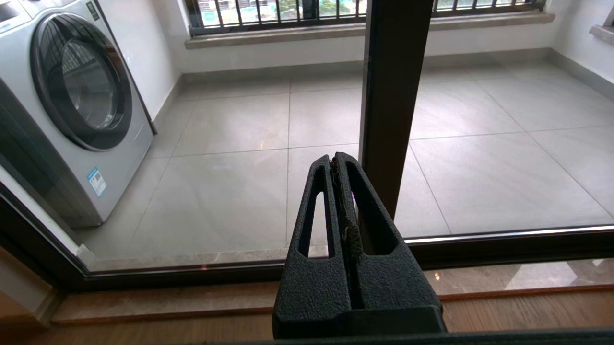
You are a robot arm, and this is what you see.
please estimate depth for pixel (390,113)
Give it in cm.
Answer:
59.2cm
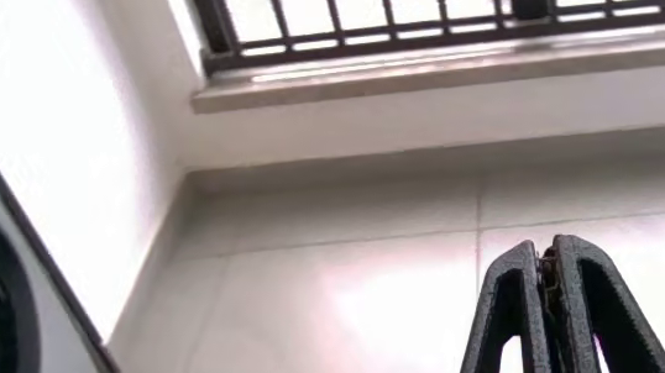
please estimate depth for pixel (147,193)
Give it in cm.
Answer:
205.7cm
